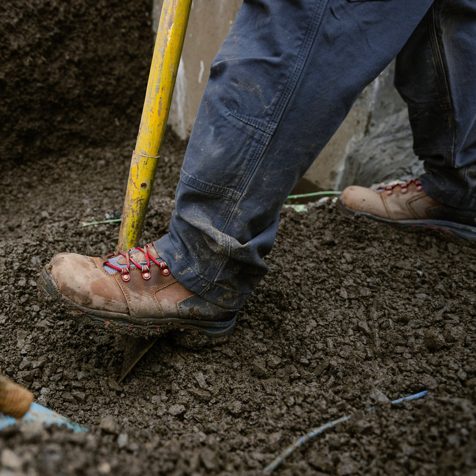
### Length of the straight line joining the red boot lace at pixel x=137, y=264 and the pant leg cuff at pixel x=195, y=277? [inches]
3.6 in

### Roughly how long would you say the boot sole at pixel x=134, y=324 is? [inches]
11.5 in

### What does the brown leather work boot at pixel x=132, y=293 measure across? [inches]
5.2 in

### What's the biggest dimension of the brown leather work boot at pixel x=132, y=293? [inches]
11.8 in

### Which object has the greater depth, the green wire at pixel x=314, y=194 or the pant leg cuff at pixel x=195, y=277?
the green wire

